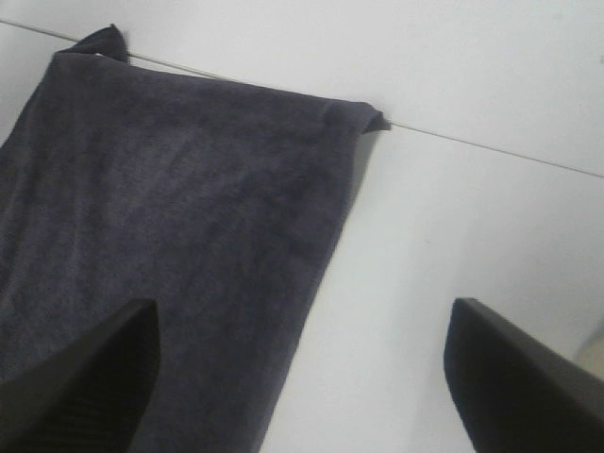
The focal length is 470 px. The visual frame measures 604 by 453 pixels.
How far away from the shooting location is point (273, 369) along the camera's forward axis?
35.6 cm

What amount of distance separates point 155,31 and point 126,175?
142 millimetres

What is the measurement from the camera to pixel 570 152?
0.36 metres

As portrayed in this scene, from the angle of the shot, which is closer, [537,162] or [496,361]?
[496,361]

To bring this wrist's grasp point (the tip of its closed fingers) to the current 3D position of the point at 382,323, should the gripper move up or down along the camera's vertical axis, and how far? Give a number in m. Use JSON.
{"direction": "down", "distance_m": 0.053}

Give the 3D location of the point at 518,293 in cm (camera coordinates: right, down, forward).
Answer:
(15.7, 6.0, 34.5)

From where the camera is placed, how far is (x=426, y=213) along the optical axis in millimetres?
368

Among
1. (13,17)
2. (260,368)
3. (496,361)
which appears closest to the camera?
(496,361)

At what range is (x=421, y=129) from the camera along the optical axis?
38.7 centimetres

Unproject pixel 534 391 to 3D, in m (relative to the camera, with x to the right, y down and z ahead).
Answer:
(0.040, 0.031, 0.082)

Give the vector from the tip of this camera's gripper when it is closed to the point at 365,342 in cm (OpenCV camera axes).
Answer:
(4.7, 6.7, 23.2)

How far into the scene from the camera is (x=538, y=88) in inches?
14.94

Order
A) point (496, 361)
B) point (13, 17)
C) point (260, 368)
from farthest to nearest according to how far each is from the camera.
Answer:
point (13, 17) > point (260, 368) > point (496, 361)

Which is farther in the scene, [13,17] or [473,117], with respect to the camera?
[13,17]

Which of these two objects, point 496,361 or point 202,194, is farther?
point 202,194

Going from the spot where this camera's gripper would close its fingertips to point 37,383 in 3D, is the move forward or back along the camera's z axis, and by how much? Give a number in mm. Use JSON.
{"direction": "back", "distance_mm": 42}

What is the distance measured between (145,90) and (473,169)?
290 mm

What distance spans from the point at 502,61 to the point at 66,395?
0.40 meters

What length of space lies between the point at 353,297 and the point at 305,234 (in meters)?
0.06

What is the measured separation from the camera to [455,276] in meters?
0.35

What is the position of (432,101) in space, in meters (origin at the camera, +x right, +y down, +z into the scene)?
(0.108, -0.090, 0.390)

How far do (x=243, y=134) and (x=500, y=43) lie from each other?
0.23 m

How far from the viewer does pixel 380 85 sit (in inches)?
15.79

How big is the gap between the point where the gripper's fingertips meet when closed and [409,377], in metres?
0.25

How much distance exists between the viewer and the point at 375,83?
402mm

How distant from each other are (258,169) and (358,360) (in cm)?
17.2

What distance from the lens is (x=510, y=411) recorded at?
9.1cm
